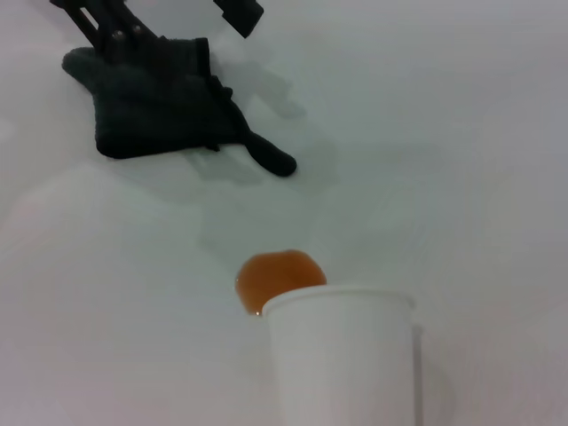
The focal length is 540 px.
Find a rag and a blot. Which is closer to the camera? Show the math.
Rag: at (156, 106), depth ≈ 34.5 cm
Blot: at (280, 277), depth ≈ 30.2 cm
Compare the depths: 30.2 < 34.5
Closer to the camera: blot
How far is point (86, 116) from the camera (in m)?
0.365
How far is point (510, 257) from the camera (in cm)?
31.3
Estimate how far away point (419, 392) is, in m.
0.273
